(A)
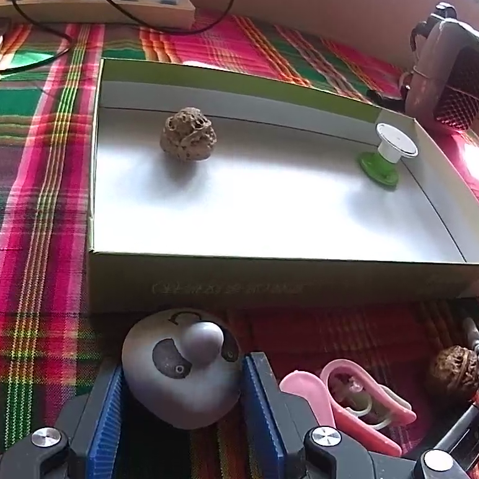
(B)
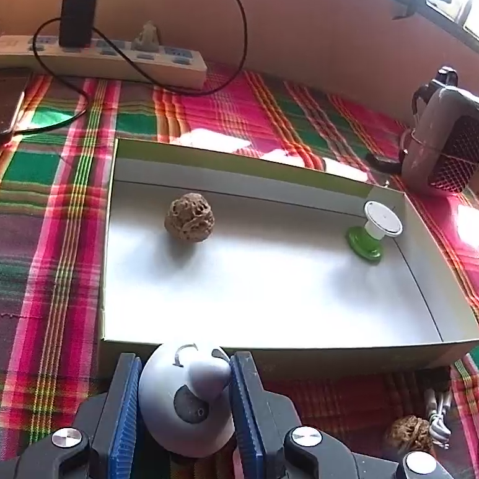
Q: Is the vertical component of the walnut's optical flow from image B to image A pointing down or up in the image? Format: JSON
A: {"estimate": "up"}
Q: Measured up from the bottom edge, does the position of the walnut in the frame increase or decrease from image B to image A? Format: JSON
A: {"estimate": "increase"}
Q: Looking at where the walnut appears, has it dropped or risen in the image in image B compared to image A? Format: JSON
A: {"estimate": "dropped"}
